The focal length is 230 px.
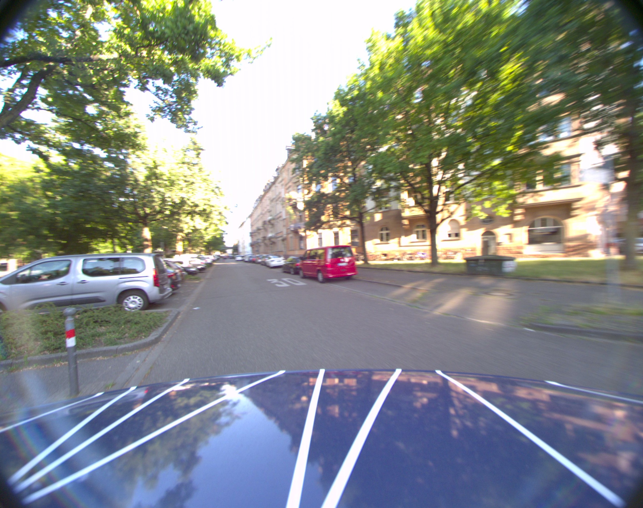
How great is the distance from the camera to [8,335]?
13.7ft

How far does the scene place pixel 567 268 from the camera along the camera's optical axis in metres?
10.9

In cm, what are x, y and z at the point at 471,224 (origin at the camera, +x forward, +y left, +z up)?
(2158, -1422, 303)

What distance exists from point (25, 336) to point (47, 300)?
101 inches

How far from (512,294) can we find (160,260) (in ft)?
38.1

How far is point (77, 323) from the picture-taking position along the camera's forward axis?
4.81m

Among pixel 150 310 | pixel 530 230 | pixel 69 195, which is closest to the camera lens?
pixel 150 310

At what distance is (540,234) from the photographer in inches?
926

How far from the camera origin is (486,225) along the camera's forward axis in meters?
20.9

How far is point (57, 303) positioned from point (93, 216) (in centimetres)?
1434

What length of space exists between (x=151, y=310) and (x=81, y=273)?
2.16 metres

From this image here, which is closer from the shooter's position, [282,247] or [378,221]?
[378,221]

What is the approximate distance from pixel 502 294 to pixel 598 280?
10.6 ft

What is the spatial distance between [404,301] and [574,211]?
67.2ft

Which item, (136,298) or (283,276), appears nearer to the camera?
(136,298)

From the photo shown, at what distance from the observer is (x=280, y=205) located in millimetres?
42948

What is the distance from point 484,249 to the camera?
2132cm

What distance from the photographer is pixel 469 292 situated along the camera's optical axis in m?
7.65

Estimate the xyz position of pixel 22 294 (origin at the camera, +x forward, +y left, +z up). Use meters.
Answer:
(5.61, 7.47, -0.94)

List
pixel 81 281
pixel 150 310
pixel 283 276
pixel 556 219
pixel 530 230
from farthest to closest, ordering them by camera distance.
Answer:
pixel 530 230
pixel 556 219
pixel 283 276
pixel 150 310
pixel 81 281

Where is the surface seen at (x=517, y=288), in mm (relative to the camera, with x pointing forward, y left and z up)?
(7656, -6587, -1088)

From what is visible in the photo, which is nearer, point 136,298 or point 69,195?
point 136,298

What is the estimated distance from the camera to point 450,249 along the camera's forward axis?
2255 cm
